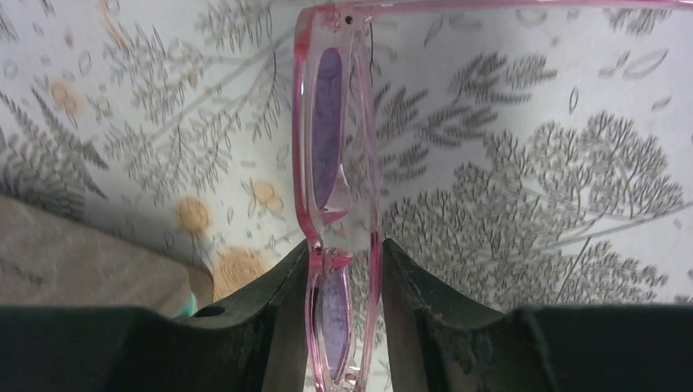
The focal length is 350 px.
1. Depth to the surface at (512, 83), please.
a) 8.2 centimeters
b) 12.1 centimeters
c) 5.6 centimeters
b
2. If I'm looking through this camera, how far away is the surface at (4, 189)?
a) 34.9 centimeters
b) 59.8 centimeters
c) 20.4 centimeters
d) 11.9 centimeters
c
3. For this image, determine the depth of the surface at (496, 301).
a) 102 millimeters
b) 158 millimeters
b
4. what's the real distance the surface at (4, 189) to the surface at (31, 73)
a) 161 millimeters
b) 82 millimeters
b
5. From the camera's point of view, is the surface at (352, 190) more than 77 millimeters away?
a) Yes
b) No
a
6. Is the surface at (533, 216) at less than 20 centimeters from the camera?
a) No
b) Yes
b
